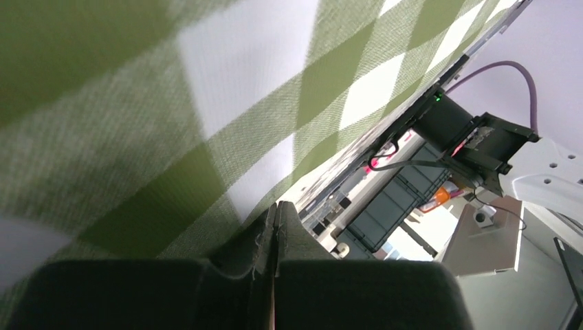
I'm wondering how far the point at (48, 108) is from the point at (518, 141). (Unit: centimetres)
approx. 42.0 centimetres
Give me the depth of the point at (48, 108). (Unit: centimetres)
approx. 2.8 centimetres
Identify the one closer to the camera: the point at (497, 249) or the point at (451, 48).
the point at (451, 48)
